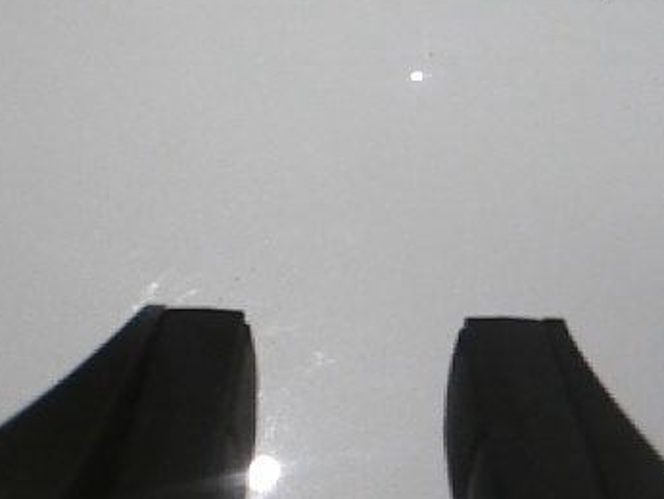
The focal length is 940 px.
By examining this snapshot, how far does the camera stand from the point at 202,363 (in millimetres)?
105

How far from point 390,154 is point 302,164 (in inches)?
2.31

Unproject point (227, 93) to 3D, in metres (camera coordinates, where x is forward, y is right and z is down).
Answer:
(0.674, -0.076, -0.113)

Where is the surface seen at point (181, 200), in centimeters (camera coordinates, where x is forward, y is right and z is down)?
(59.9, -9.5, -3.1)

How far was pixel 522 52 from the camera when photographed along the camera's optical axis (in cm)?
68.9

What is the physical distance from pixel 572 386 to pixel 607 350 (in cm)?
42.4

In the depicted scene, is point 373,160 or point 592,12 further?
point 592,12

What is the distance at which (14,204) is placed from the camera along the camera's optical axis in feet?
1.985

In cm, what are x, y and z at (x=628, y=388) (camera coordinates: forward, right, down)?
(48.8, 15.2, 7.1)

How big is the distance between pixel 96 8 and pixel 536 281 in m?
0.432

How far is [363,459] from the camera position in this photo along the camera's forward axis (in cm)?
46.9

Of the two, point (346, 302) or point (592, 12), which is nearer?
point (346, 302)

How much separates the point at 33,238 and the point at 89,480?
52.7 cm

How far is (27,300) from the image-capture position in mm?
550

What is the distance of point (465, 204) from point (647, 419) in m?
0.172

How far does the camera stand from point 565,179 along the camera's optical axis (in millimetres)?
596

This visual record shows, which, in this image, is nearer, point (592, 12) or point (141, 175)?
point (141, 175)

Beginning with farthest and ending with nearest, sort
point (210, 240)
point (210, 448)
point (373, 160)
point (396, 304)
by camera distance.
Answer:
point (373, 160), point (210, 240), point (396, 304), point (210, 448)

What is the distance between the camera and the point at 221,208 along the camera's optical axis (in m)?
0.593

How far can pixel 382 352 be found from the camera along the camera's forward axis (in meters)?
0.512

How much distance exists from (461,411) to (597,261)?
46.3 cm

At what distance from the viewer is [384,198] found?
59.1cm

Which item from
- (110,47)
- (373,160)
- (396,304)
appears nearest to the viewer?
(396,304)
